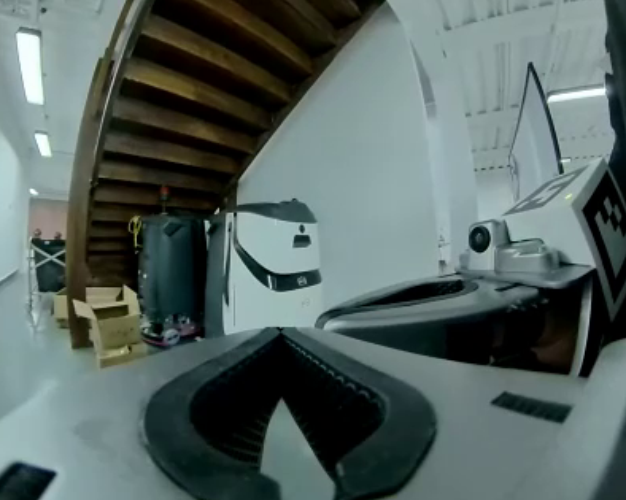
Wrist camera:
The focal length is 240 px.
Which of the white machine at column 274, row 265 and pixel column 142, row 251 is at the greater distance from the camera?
Pixel column 142, row 251.

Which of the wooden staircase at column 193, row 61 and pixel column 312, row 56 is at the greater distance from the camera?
Pixel column 312, row 56.

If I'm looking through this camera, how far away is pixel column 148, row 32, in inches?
28.5 in.

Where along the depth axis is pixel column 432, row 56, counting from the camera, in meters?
1.538 m.

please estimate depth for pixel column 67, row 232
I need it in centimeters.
113.8 cm.

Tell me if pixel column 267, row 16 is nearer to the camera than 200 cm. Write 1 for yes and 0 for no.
1

